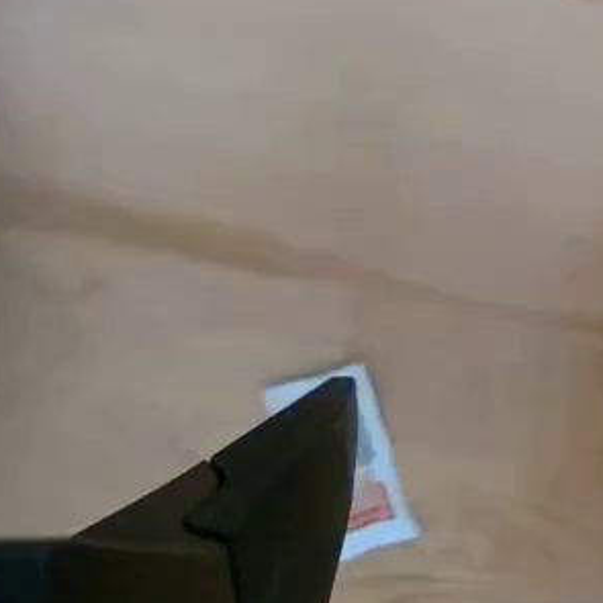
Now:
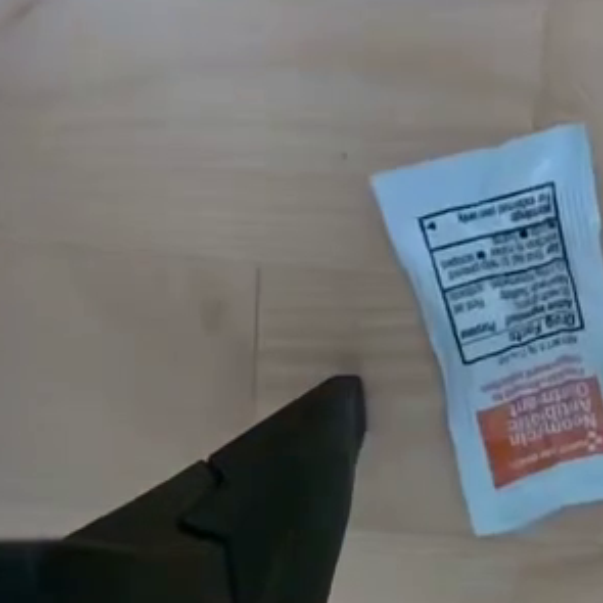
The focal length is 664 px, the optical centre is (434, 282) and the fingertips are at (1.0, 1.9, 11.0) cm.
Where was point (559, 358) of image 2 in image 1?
[365, 471]
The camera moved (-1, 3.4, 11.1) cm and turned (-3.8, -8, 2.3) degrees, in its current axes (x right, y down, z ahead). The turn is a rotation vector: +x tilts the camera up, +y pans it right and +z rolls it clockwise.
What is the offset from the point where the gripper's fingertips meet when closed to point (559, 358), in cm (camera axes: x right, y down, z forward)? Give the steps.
In image 1: (365, 471)
Lens distortion: small
Corrected for the turn = (365, 471) rotated by (3.8, 8, -2.3) degrees = (465, 424)
Shift in x = 465 - 559 = -94 px
Pixels from centre = 465 - 434 = 31 px
Depth = (focal length · move right - pixels from centre · move ahead) / shift = (664 · (-1) - 31 · 11.1) / (-94) = (-664 - 344.1) / (-94) = -1008.1 / (-94) = 10.7 cm
Right of the camera = (x - centre x) · depth / focal length = (559 - 434) · 10.7 / 664 = 2.0 cm
Down from the camera = (y - centre y) · depth / focal length = (358 - 282) · 10.7 / 664 = 1.2 cm
From the fingertips = (right, down, depth) - fingertips = (2.0, 1.2, 10.7) - (1.0, 1.9, 11.0) = (1.0, -0.7, -0.3) cm
Between the fingers? yes
